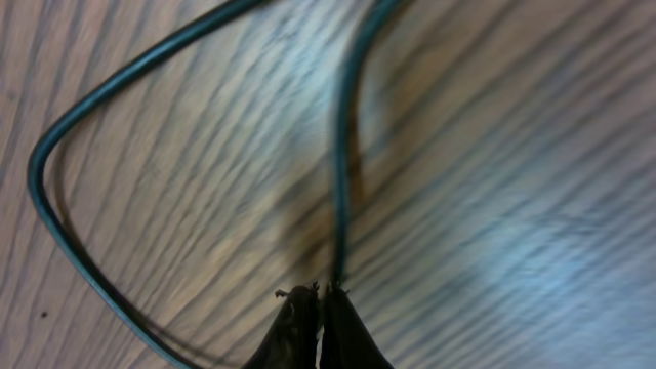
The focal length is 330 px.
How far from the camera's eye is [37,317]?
0.16 m

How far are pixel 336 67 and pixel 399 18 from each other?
2.1 cm

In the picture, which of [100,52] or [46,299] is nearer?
[100,52]

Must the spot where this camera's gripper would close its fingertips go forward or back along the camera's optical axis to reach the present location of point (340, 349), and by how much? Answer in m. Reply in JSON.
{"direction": "back", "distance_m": 0.034}

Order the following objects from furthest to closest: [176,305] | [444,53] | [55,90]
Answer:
[176,305] → [55,90] → [444,53]

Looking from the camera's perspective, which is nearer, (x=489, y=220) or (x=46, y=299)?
(x=489, y=220)

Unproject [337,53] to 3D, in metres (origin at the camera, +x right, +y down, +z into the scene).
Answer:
(0.004, -0.037, 0.094)

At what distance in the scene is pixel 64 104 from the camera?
0.12 m

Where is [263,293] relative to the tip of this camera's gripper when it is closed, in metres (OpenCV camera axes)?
(-0.023, 0.008, 0.032)

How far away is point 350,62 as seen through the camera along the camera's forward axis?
0.09 meters

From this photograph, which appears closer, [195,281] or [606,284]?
[606,284]

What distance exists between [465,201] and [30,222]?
0.558 feet

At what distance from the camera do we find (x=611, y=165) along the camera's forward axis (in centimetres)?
9.0

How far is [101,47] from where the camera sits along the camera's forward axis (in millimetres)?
106

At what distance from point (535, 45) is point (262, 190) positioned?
0.290 feet

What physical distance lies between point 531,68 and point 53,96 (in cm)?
15.2

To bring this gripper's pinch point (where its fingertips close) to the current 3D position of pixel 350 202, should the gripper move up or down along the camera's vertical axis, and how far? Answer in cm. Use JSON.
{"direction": "up", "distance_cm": 2.9}

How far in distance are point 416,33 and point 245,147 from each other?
6.1 cm

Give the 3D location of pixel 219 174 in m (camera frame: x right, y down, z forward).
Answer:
(-0.036, -0.003, 0.113)

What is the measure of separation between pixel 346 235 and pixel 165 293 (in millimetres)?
82

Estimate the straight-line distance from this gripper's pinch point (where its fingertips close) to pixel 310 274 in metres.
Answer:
0.03

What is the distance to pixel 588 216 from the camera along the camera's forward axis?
0.10 meters

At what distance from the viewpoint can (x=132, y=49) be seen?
0.342 ft

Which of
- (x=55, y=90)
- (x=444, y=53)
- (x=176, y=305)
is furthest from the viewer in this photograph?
(x=176, y=305)

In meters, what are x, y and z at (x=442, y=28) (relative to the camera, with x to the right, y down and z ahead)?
(0.031, -0.041, 0.087)

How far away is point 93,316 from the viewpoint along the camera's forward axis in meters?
0.15

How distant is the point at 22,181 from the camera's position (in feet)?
0.43
